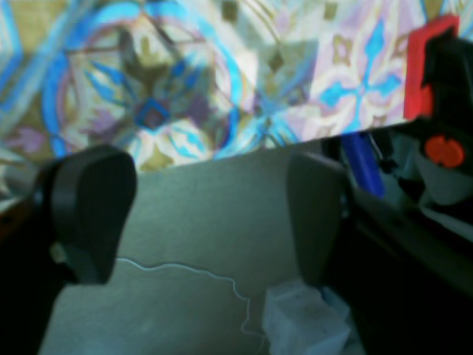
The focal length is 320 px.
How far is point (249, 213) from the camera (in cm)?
130.2
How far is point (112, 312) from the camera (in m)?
1.25
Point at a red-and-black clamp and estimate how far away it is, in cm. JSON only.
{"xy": [449, 103], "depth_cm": 17.9}
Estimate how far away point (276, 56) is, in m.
0.15
